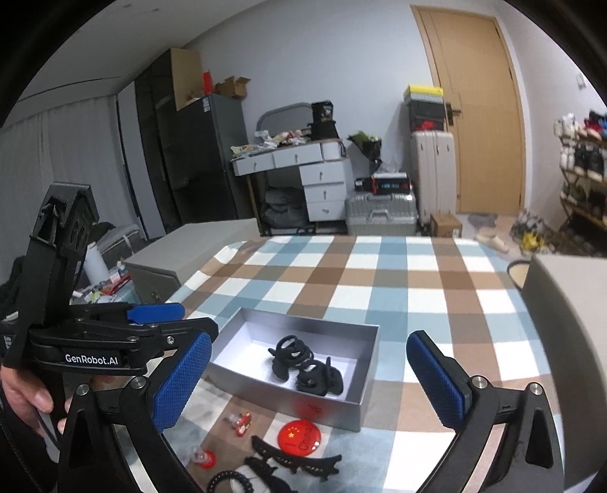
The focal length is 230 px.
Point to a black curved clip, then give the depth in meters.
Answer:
(290, 459), 0.157 meters

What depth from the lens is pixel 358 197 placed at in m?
1.435

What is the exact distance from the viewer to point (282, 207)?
2.035 m

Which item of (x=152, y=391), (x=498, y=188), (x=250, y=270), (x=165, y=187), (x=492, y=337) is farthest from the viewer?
(x=165, y=187)

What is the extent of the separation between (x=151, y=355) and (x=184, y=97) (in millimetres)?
2700

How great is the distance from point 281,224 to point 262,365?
71.03 inches

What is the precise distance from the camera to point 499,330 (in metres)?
0.241

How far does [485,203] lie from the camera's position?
1691 mm

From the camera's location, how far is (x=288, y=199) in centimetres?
204.1

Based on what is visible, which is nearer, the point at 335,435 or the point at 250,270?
the point at 335,435

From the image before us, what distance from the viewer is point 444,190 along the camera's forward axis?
4.508ft

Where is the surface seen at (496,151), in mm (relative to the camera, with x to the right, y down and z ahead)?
(1672, -1009, 1421)

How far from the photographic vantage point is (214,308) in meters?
0.414

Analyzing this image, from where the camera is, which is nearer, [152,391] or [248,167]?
[152,391]

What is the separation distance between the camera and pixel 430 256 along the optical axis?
0.453 m

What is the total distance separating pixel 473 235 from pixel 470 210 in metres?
0.568

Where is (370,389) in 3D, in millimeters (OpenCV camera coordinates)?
(60, 125, 204)

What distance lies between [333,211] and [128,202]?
287.1cm
